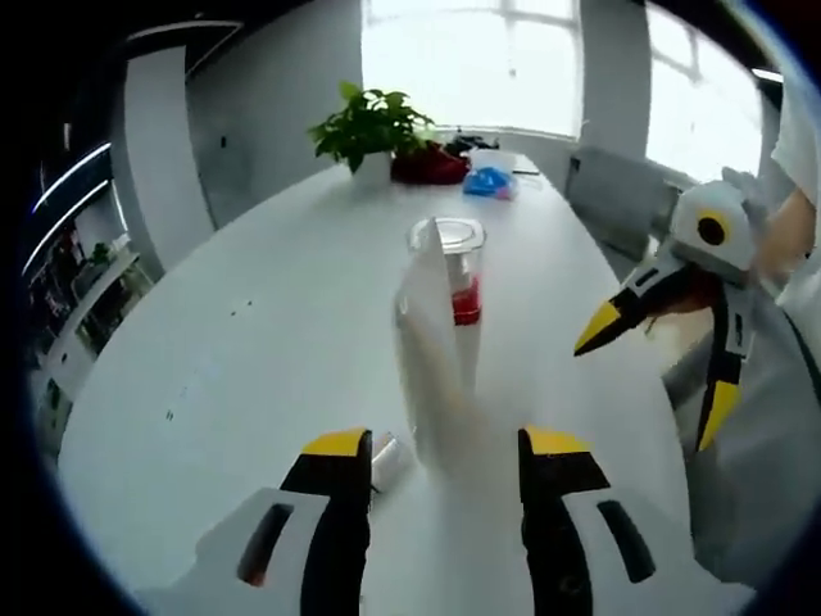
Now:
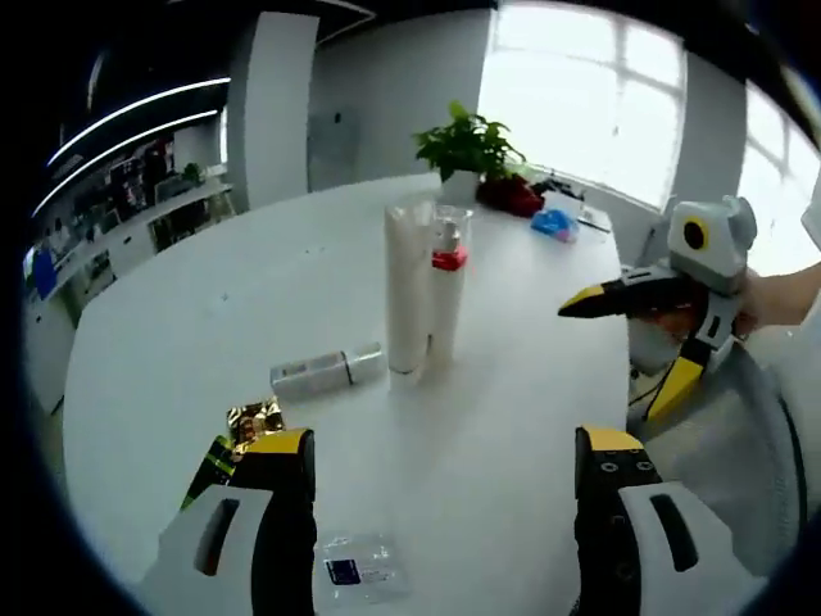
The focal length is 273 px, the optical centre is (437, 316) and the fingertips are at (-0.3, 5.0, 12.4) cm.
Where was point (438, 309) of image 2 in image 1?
[463, 361]
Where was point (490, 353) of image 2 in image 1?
[513, 382]
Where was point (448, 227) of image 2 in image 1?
[456, 260]
